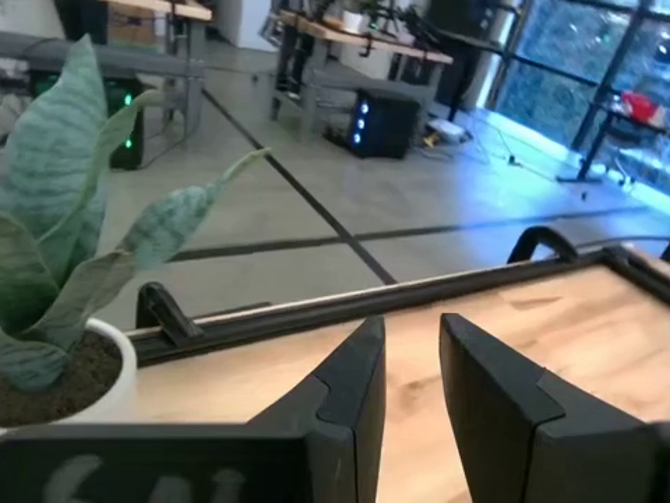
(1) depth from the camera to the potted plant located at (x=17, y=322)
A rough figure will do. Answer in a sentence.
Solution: Measured from the camera, the potted plant located at (x=17, y=322) is 9 inches away.
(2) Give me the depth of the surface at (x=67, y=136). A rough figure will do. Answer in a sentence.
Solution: The surface at (x=67, y=136) has a depth from the camera of 10 inches.
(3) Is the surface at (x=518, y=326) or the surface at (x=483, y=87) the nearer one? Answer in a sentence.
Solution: Of the surface at (x=518, y=326) and the surface at (x=483, y=87), the camera is closer to the surface at (x=518, y=326).
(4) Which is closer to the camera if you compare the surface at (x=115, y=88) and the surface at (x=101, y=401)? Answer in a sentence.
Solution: For the surface at (x=115, y=88) versus the surface at (x=101, y=401), closer to the camera is the surface at (x=101, y=401).
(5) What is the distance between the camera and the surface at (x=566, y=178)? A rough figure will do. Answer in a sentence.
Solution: The surface at (x=566, y=178) has a depth from the camera of 176 inches.
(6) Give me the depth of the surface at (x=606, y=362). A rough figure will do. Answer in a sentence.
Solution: The surface at (x=606, y=362) lies at roughly 20 inches from the camera.
